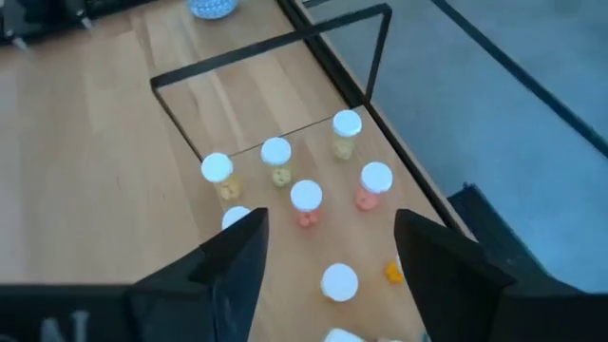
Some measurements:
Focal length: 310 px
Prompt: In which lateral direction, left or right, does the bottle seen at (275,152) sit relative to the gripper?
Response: Left.

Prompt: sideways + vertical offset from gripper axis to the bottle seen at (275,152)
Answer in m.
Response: 0.034 metres to the left, 0.027 metres down.

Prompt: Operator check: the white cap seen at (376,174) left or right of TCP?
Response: Right.

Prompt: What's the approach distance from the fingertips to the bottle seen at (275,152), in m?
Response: 0.169 metres.

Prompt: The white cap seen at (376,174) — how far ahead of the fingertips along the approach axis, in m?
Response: 0.148 metres.

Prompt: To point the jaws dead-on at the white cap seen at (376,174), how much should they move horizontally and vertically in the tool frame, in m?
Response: 0.053 metres to the right, 0.040 metres down.

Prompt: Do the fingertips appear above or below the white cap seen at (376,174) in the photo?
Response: Below.

